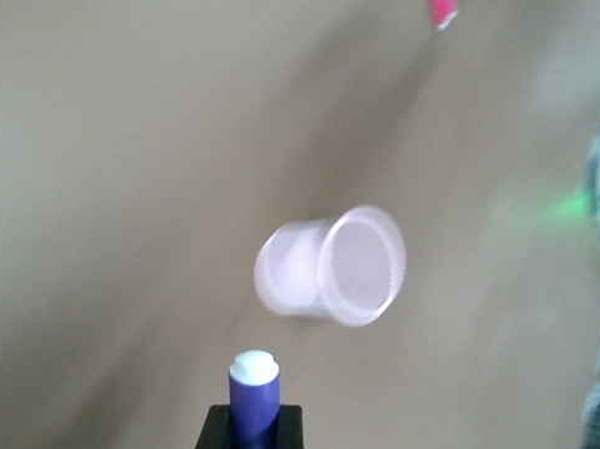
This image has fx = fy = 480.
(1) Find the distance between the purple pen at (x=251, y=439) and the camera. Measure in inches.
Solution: Roughly 5.7 in.
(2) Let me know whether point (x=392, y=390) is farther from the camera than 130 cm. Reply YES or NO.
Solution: NO.
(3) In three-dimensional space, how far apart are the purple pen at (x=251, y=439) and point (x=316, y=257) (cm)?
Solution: Roughly 24.2 cm.
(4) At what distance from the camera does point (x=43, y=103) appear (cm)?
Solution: Roughly 34.2 cm.
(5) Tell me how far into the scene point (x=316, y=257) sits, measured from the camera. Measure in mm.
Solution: Roughly 382 mm.
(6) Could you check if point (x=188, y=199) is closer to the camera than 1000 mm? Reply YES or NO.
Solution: YES.
